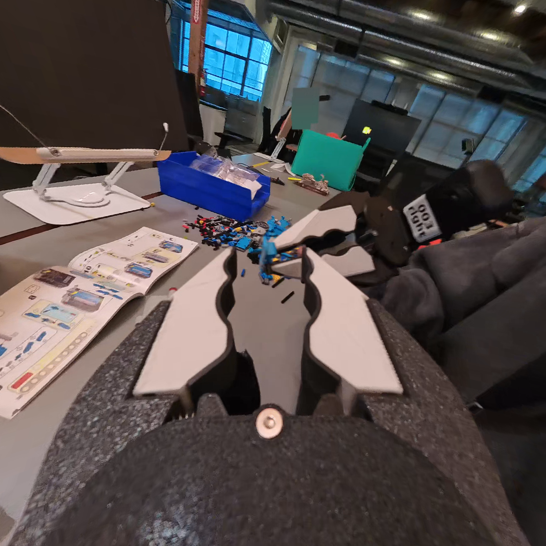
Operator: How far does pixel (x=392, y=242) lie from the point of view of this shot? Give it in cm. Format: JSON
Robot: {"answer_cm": 22.6}
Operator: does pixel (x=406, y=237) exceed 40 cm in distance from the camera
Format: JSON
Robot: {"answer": false}
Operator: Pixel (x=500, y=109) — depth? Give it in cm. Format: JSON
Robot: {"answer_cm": 487.5}
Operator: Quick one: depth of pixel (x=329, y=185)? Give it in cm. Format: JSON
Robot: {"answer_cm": 150.9}
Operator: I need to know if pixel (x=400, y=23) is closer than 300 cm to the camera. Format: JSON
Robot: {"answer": false}
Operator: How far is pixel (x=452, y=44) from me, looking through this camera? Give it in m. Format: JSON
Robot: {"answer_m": 3.832}
